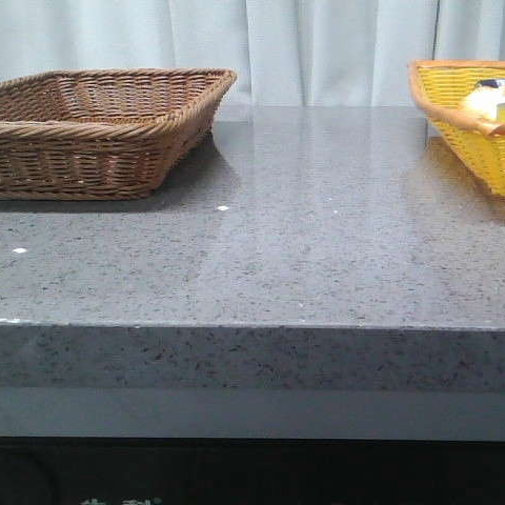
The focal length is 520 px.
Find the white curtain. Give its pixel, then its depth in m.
(279, 53), 0.799 m
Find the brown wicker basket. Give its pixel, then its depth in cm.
(55, 134), 35.2 cm
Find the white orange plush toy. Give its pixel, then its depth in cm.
(482, 101), 58.3 cm
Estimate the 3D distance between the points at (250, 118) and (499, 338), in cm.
68.1
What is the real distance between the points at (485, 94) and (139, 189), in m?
0.40
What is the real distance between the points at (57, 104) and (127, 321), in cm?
49.6
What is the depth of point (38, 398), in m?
0.29
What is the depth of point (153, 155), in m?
0.39
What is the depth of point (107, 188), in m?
0.40
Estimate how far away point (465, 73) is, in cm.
67.5
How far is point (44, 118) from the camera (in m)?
0.60
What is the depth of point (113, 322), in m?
0.25
